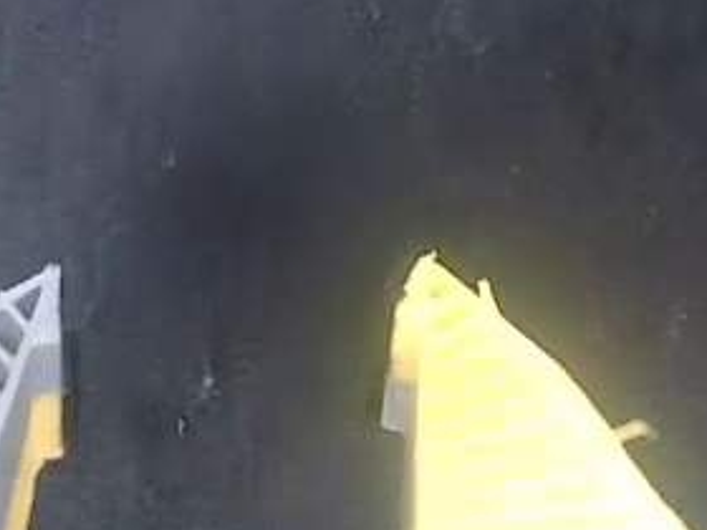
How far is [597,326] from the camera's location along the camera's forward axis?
15.8 centimetres

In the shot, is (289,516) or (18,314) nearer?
(18,314)

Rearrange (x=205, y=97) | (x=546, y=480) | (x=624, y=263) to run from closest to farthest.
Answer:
(x=546, y=480) < (x=205, y=97) < (x=624, y=263)

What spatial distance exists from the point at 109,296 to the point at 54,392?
1.14 inches

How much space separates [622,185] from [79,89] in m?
0.068

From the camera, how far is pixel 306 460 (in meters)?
0.160

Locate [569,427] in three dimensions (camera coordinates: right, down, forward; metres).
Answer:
(0.019, 0.014, 0.106)

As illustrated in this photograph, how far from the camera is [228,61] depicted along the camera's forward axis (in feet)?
0.433

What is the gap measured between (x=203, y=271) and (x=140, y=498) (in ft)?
0.118

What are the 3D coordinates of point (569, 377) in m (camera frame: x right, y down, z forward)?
(0.028, 0.015, 0.161)

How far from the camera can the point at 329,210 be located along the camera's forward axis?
0.143 metres

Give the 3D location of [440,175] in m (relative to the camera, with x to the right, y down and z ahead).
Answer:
(0.011, -0.011, 0.144)

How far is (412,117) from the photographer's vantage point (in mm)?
140

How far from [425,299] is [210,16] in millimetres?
40

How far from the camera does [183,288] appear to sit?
0.145 m

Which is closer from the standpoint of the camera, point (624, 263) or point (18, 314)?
point (18, 314)

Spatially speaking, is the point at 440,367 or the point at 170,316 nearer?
the point at 440,367

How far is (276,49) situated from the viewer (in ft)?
0.434

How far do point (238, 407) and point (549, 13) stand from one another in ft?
0.210

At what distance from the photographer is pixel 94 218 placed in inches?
5.45

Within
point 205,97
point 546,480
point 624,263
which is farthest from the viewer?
point 624,263

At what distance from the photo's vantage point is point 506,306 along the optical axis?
154mm
